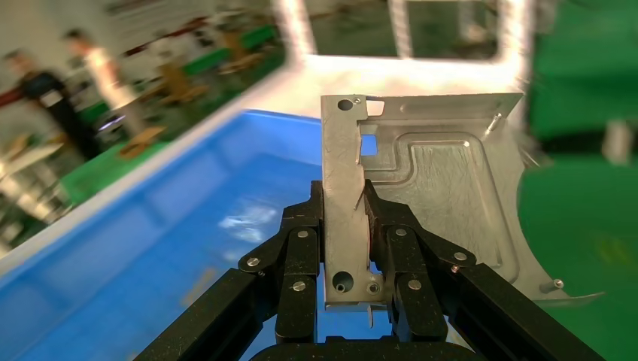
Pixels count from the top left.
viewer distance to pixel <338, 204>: 15.5 centimetres.
